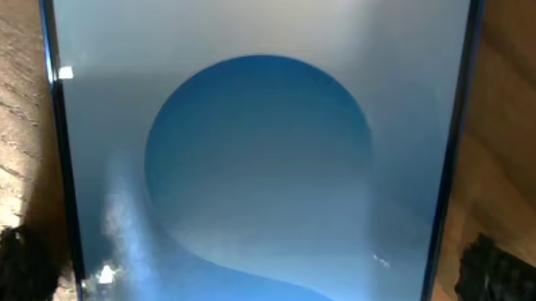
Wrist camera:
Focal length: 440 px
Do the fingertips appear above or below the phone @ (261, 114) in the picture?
Below
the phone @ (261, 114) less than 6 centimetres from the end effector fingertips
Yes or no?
Yes
